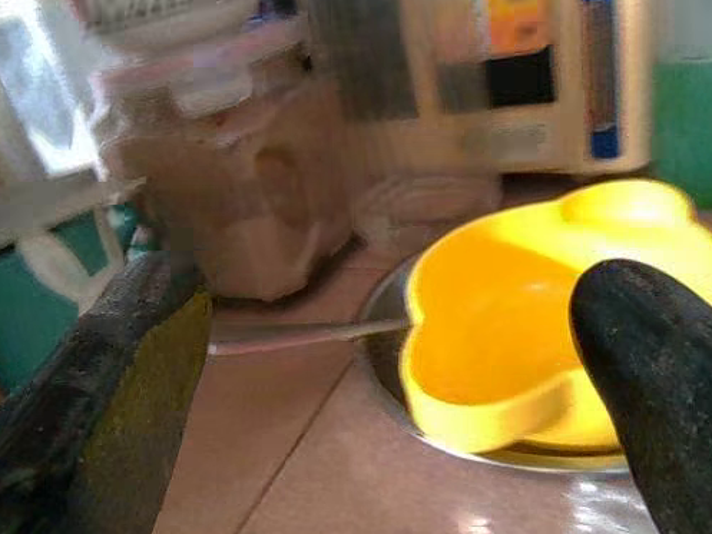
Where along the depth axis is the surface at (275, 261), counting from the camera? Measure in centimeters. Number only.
30.6
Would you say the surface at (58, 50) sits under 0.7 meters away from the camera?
Yes
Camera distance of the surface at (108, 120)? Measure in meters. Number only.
0.304
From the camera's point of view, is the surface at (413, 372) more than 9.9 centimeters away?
Yes
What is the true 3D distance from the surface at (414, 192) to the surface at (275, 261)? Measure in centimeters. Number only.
9.6
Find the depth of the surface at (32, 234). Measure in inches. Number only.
9.1
